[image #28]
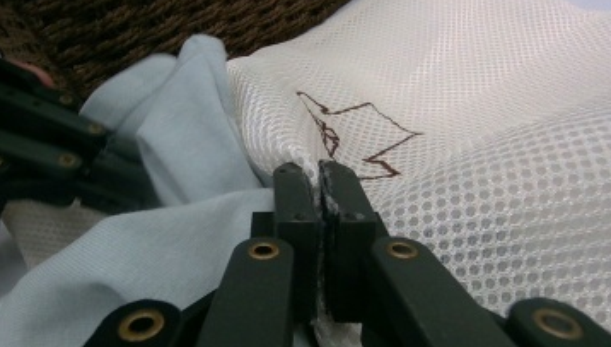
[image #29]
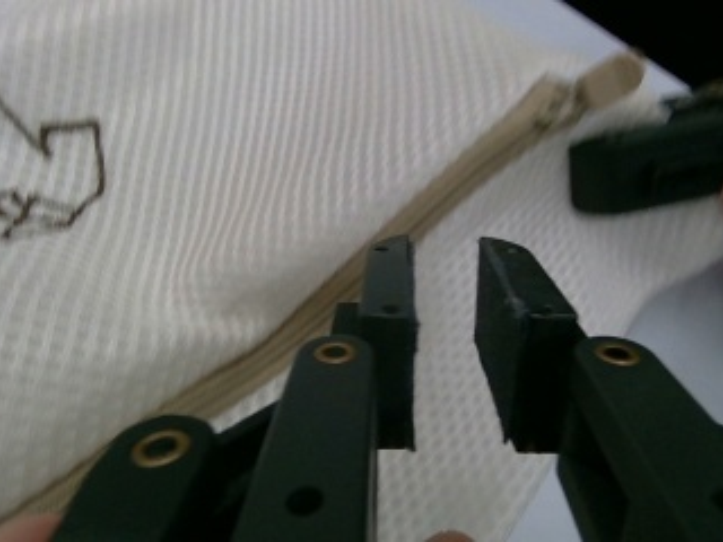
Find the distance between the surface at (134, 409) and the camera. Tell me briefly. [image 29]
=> Maybe 10.2 cm.
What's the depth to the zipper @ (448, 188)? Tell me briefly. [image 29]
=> 14.7 cm or so.
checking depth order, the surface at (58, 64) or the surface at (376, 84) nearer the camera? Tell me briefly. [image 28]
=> It looks like the surface at (58, 64) is nearer.
